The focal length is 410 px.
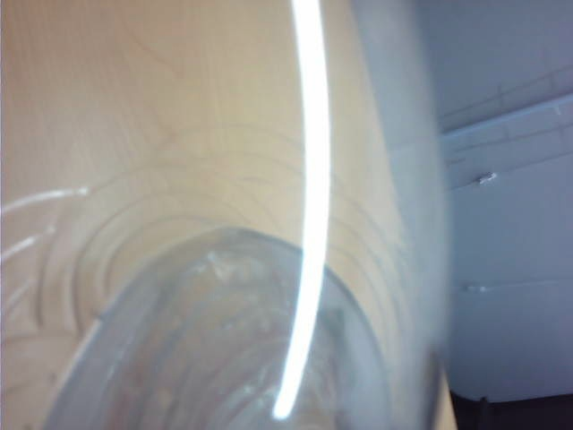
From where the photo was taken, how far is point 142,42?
252 millimetres

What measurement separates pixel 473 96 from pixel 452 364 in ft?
3.544

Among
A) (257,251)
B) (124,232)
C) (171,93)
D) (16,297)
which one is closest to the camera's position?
(16,297)

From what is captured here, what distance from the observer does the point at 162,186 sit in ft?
0.800

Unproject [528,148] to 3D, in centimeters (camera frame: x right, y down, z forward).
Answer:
(86.6, -23.9, 149.6)

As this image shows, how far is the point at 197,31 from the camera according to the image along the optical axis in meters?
0.294

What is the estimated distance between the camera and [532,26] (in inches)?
56.91

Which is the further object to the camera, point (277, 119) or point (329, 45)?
point (329, 45)

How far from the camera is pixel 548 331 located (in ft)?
4.918

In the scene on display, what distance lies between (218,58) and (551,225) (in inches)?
60.63

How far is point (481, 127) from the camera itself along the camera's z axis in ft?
5.181

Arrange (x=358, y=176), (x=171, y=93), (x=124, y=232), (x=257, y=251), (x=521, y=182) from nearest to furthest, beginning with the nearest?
(x=124, y=232), (x=171, y=93), (x=257, y=251), (x=358, y=176), (x=521, y=182)

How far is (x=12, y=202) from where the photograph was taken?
17.5 cm

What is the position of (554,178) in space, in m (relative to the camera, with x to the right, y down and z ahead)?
(0.937, -0.125, 1.457)

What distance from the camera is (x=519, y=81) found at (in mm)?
1491

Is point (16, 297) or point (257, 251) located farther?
point (257, 251)

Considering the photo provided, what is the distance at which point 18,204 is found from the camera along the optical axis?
0.178 m

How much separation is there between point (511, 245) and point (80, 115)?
5.407ft

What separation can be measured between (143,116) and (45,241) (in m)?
0.089

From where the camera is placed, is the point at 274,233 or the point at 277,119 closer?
the point at 274,233

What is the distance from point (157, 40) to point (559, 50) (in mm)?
1594

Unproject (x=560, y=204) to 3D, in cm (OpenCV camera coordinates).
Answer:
(95.4, -3.2, 145.4)
